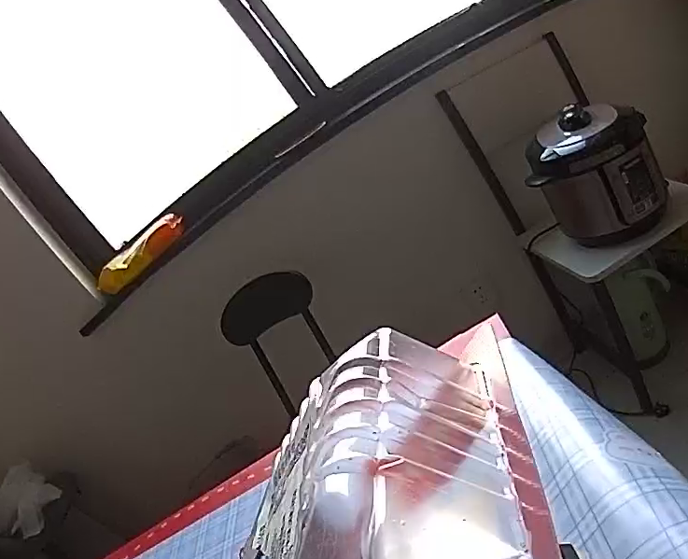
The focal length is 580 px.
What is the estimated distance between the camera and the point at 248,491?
0.652 metres

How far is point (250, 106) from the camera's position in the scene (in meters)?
1.484

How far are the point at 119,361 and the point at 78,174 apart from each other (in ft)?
1.706

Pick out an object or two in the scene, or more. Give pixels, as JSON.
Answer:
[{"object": "clear plastic blister pack", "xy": [407, 536]}]

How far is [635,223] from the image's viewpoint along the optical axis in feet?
3.653

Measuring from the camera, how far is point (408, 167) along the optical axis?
1.428 m

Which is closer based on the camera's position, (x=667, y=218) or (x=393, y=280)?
(x=667, y=218)

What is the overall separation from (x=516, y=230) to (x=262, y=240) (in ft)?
2.186

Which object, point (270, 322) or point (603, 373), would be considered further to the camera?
point (603, 373)

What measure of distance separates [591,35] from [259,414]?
138.8 centimetres

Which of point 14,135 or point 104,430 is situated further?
point 104,430

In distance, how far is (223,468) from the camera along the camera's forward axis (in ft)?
5.001

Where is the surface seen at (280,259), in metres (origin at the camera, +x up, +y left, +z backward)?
(0.052, 0.158, -1.441)

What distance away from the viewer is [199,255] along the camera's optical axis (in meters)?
1.405

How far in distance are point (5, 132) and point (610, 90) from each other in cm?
162.4

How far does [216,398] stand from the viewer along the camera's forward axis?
1.508 meters

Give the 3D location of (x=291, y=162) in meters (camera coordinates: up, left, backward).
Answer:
(0.286, 0.128, -1.377)

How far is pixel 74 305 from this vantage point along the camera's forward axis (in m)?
1.392
